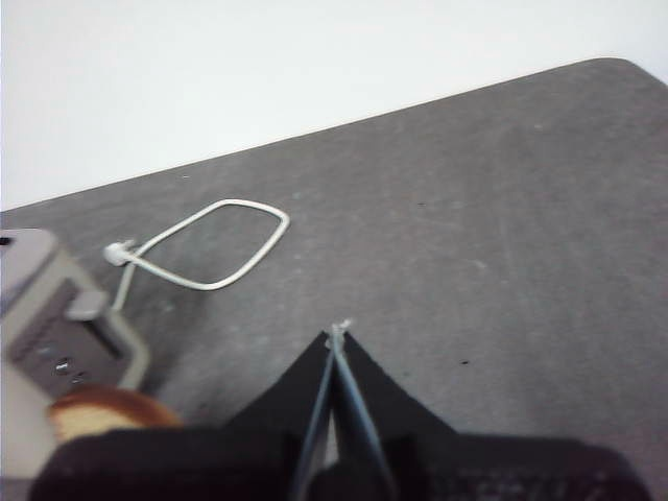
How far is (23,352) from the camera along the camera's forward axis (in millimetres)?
346

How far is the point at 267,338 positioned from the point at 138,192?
1.557 ft

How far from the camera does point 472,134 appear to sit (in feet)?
2.271

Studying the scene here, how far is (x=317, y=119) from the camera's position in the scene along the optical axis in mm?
815

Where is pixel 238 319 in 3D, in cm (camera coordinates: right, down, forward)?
(-11.5, 7.9, 52.1)

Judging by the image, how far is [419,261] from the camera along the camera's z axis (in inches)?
20.43

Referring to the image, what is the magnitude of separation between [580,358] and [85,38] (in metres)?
0.784

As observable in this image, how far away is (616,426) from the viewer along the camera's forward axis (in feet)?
1.120

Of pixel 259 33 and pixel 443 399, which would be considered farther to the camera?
pixel 259 33

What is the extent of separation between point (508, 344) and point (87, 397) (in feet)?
1.076

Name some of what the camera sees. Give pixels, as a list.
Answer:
- loose white power cord [210, 252]

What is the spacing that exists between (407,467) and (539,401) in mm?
353

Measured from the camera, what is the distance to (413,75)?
77.2 cm

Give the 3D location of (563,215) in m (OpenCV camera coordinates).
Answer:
(0.241, -0.037, 0.517)

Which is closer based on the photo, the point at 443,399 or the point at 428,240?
the point at 443,399

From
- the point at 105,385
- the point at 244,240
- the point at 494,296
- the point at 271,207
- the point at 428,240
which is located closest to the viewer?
the point at 105,385

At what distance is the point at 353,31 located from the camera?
0.725 metres

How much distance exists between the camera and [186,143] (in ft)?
2.742
